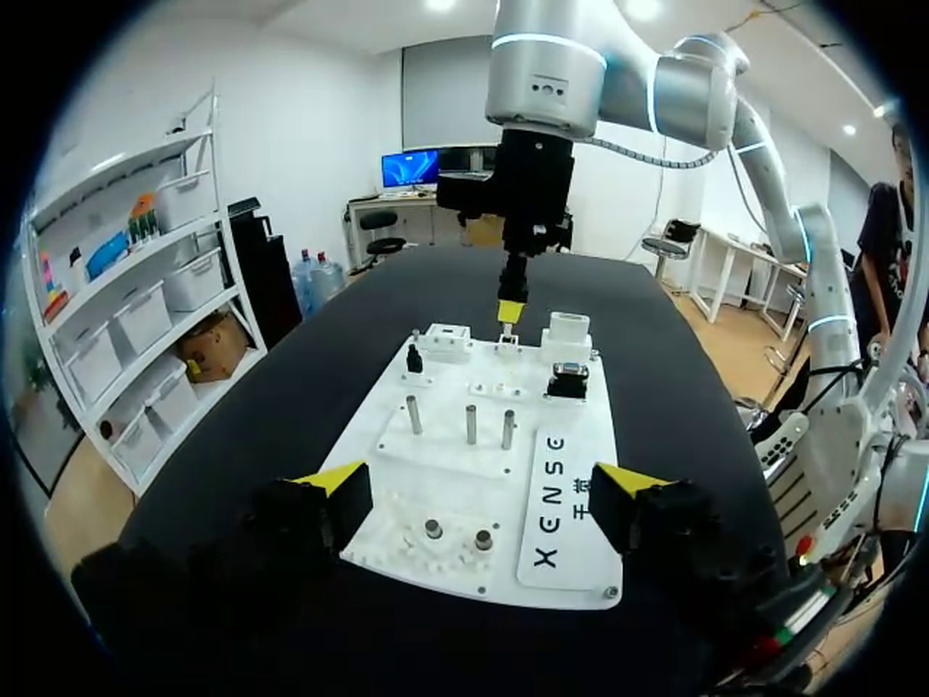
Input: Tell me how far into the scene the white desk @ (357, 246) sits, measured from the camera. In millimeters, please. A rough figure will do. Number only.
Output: 2583
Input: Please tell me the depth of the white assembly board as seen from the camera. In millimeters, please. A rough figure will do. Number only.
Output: 228
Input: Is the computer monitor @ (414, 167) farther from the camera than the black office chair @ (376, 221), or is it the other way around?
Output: computer monitor
